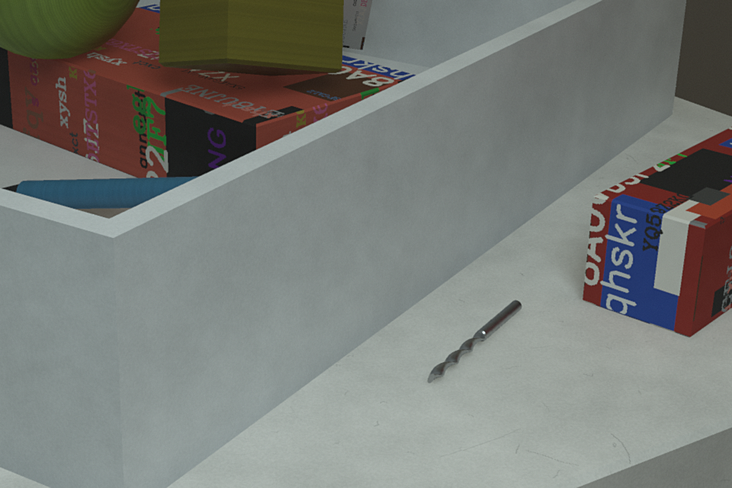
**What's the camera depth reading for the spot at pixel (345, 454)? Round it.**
37 centimeters

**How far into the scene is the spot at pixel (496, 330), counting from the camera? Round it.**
44 centimeters

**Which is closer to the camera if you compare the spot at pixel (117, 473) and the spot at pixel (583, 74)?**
the spot at pixel (117, 473)

